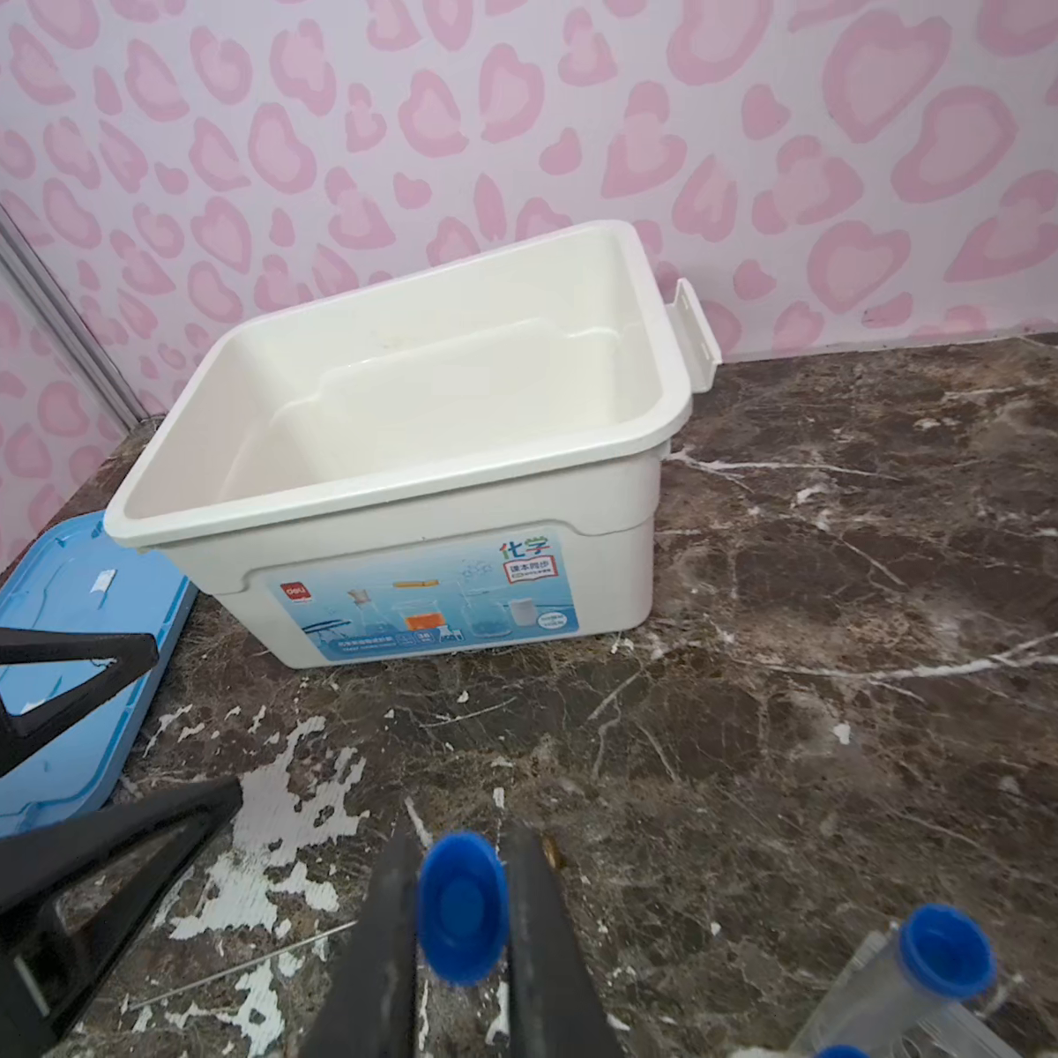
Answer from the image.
- Can you tell whether the white box is broader than 20 centimeters? Answer yes or no.
- Yes.
